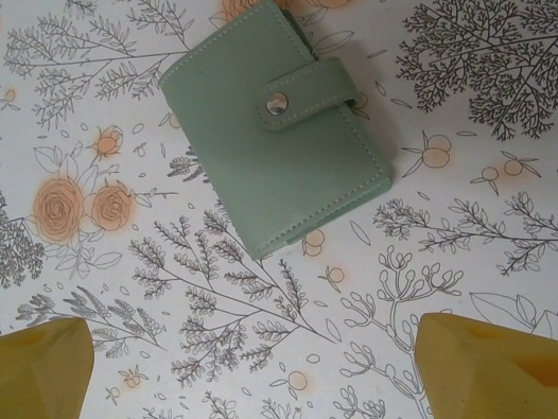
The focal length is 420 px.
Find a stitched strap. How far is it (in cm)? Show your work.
Position in the image: (320, 86)
Opposite edges: (257, 112), (348, 74)
Span in the image = √((348 − 257)² + (112 − 74)²) = 99 px
Actual span ≈ 4.4 cm
Distance from the camera = focal length × actual span ÷ span in the image = 420 × 4.4 ÷ 99 = 18.7 cm
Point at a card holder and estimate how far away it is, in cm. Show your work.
Position in the image: (290, 160)
Opposite edges: (201, 162), (352, 82)
Span in the image = √((352 − 201)² + (162 − 82)²) = 171 px
Actual span ≈ 8.1 cm
Distance from the camera = focal length × actual span ÷ span in the image = 420 × 8.1 ÷ 171 = 19.9 cm
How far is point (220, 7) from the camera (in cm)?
22.7
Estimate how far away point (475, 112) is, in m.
0.180
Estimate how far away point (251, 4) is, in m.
0.220
